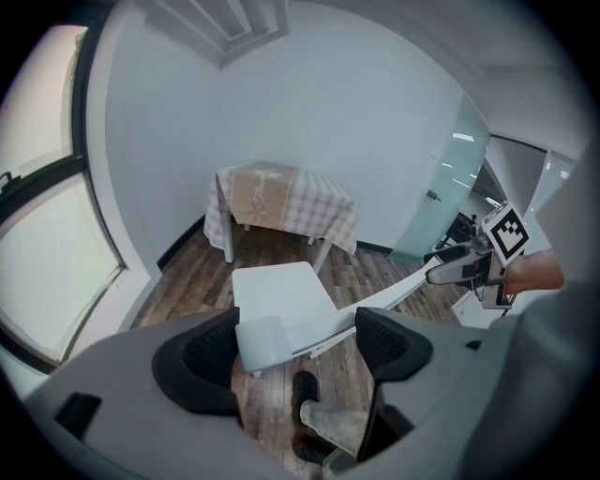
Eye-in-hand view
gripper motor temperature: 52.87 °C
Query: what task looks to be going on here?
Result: Someone seems to be using hand-held grippers to handle a piece of white furniture.
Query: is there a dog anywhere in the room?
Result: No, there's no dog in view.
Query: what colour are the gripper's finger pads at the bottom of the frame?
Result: The finger pads are black.
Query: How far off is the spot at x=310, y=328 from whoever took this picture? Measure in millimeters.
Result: 80 millimetres
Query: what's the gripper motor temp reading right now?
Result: The gripper motor is reading 52.87 °C.
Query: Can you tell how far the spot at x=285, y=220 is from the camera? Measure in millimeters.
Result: 828 millimetres
